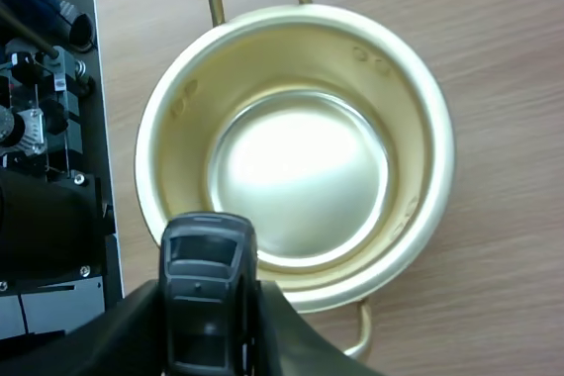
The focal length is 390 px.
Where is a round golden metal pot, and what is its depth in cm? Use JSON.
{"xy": [298, 120], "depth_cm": 27.0}
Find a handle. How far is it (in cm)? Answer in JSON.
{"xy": [364, 335], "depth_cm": 25.0}
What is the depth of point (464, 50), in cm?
27.6
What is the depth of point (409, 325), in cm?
24.9
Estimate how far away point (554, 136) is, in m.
0.255
